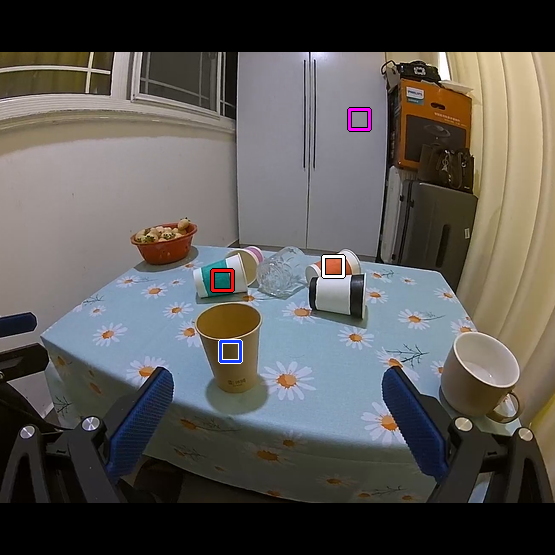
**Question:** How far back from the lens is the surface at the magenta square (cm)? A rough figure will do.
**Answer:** 138

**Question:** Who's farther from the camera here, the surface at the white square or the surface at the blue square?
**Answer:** surface at the white square

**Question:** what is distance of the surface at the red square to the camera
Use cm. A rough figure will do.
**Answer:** 45

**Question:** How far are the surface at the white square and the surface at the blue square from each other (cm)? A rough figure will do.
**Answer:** 29

